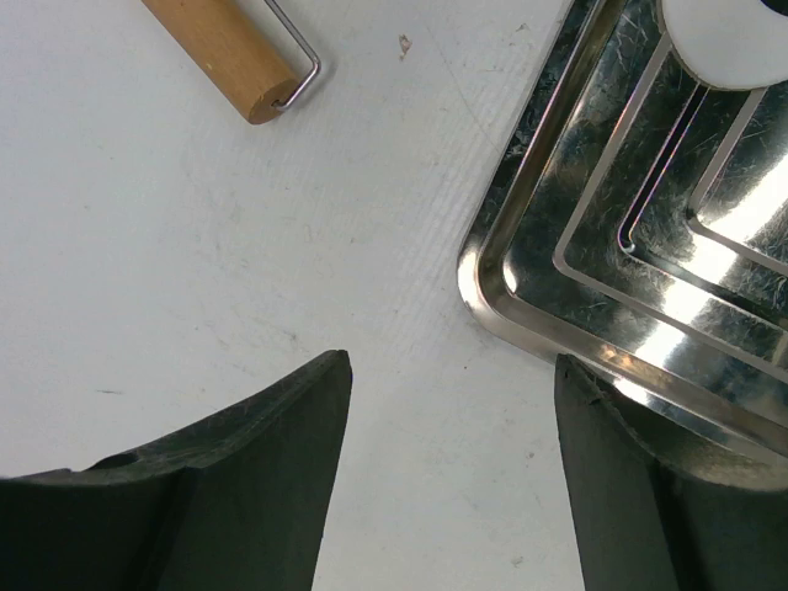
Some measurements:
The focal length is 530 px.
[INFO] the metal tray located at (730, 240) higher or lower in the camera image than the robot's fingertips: higher
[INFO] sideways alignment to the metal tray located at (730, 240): 4.8 inches to the right
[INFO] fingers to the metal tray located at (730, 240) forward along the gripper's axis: 3.7 inches
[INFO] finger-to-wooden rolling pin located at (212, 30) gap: 7.4 inches
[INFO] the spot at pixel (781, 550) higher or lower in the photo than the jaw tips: lower
